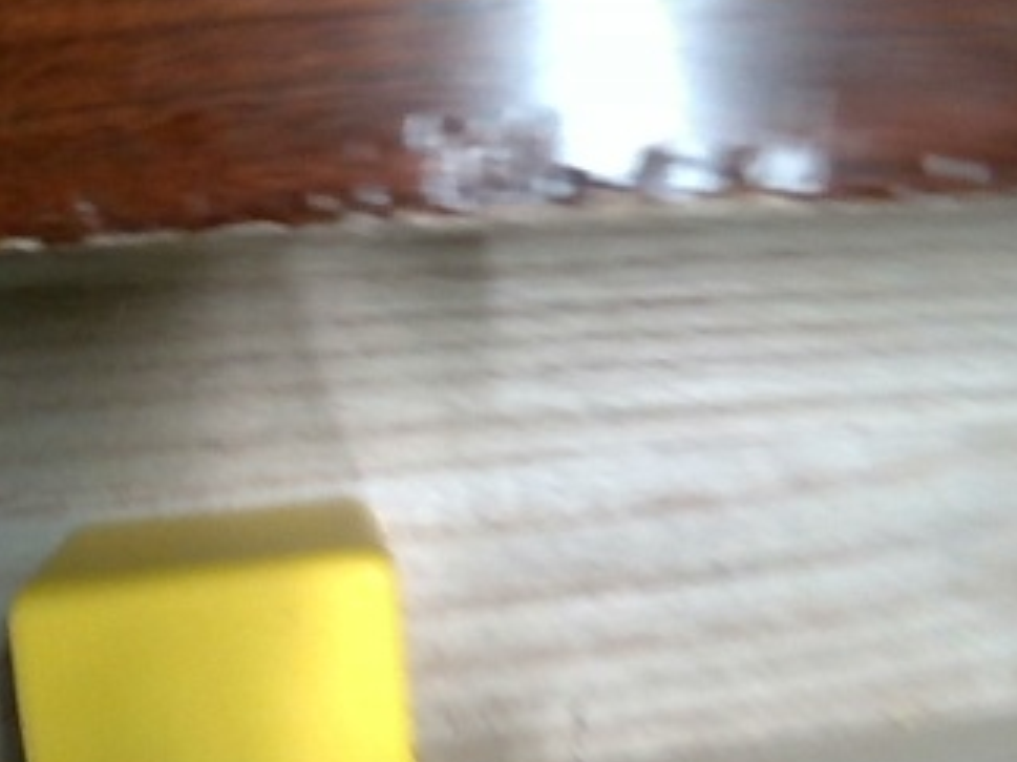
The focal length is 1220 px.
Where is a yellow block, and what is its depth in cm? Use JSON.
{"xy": [209, 659], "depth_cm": 15.6}
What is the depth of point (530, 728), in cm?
21.4
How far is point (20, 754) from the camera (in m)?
0.20
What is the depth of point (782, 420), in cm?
21.5
